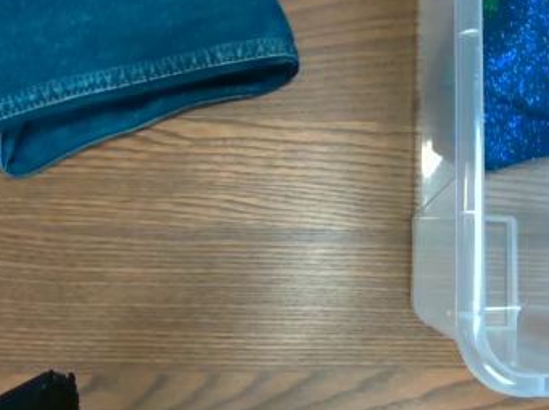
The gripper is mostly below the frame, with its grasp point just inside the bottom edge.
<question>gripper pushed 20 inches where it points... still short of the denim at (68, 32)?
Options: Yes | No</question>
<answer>No</answer>
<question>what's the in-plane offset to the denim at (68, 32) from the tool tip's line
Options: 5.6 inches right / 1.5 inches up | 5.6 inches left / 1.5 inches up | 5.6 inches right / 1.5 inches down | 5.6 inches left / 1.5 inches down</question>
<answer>5.6 inches left / 1.5 inches up</answer>
